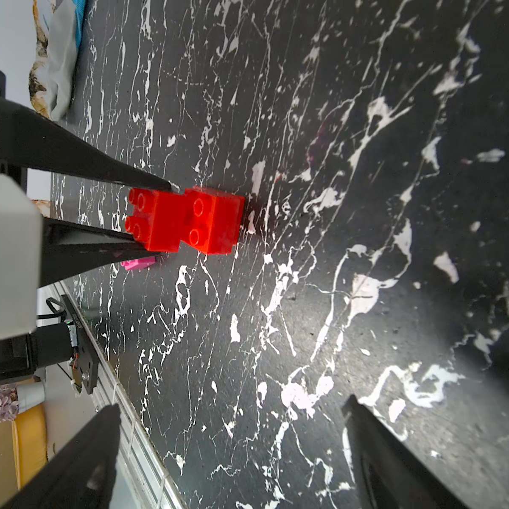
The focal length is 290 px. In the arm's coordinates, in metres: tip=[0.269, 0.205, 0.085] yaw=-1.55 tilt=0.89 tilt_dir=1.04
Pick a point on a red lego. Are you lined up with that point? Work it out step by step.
Red lego: pixel (210, 234)
Spot straight below the gripper: (343, 360)
Error right in the image ~ -0.060 m
Error up in the image ~ 0.060 m
Image right, in the arm's axes = (cos(yaw), sin(yaw)) = (cos(-1.55), sin(-1.55)) = (0.021, -1.000)
Image up, in the arm's axes = (-sin(yaw), cos(yaw)) = (1.000, 0.021)
Move = error right * image right + error up * image up = -0.060 * (0.021, -1.000) + 0.060 * (1.000, 0.021) = (0.059, 0.061) m
New position = tip + move = (0.269, 0.205) + (0.059, 0.061) = (0.328, 0.266) m
Distance to move = sqrt(0.059**2 + 0.061**2) = 0.085 m
Lined up (within 0.02 m)? 0.085 >= 0.02, so no
